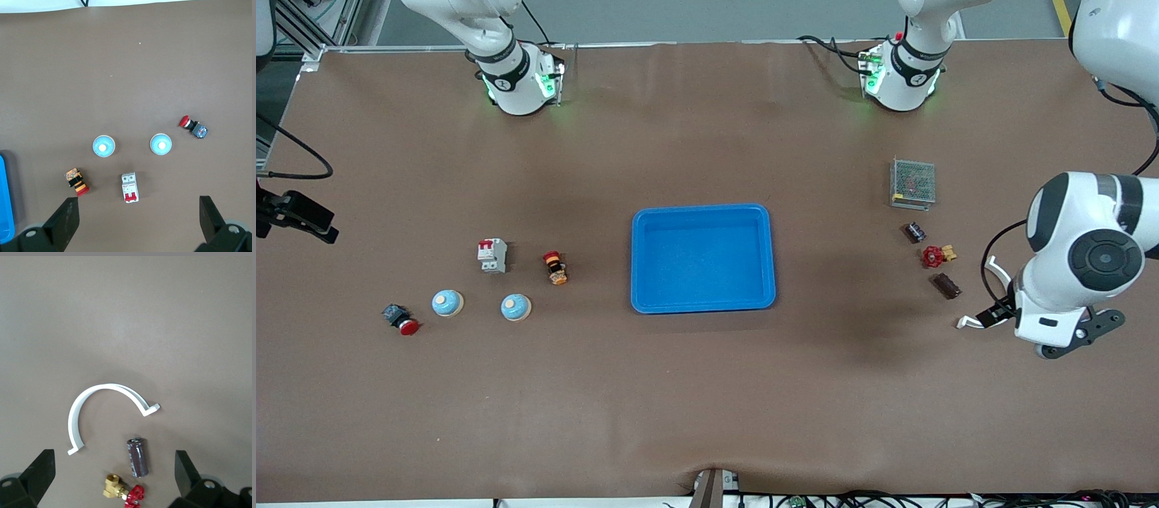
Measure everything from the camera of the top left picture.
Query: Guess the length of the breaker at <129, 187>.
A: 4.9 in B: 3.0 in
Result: B
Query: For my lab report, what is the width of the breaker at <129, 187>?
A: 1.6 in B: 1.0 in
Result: A
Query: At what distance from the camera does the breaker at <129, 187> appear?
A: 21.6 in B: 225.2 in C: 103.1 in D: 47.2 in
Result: A
